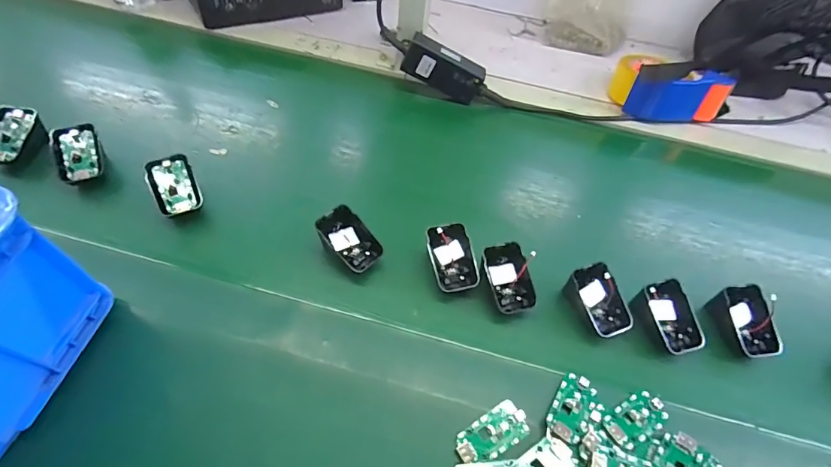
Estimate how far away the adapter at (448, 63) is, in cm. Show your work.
Endpoints: (405, 51), (478, 92)
Real size: about 11.9 cm
Size in the image = sqrt((478 - 405)^2 + (92 - 51)^2) = 84 px
Focal length: about 420 px
Distance from the camera = focal length * real size / size in the image = 420 * 11.9 / 84 = 59.5 cm
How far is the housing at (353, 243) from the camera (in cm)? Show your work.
Endpoints: (322, 215), (368, 269)
Real size: about 7.2 cm
Size in the image = sqrt((368 - 322)^2 + (269 - 215)^2) = 71 px
Distance from the camera = focal length * real size / size in the image = 420 * 7.2 / 71 = 42.6 cm
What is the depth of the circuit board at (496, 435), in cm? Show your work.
Endpoints: (459, 458), (524, 411)
Real size: about 6.7 cm
Size in the image = sqrt((524 - 459)^2 + (458 - 411)^2) = 80 px
Distance from the camera = focal length * real size / size in the image = 420 * 6.7 / 80 = 35.2 cm
